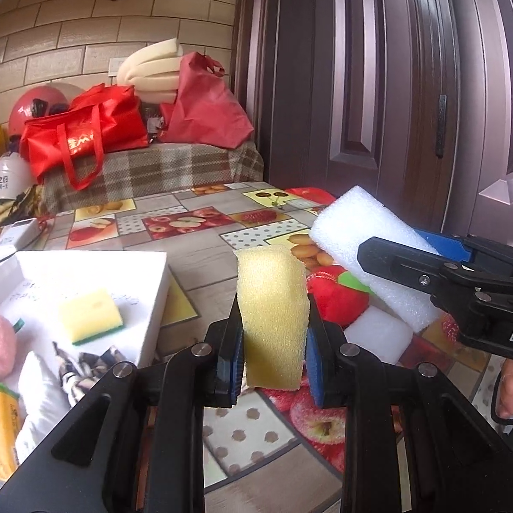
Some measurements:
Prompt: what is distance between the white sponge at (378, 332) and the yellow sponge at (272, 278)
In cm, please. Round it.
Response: around 15 centimeters

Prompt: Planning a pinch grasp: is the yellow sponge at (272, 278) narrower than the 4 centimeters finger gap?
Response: yep

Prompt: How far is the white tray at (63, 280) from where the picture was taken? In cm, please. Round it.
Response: around 25 centimeters

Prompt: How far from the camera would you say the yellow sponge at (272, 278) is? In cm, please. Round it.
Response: around 10 centimeters

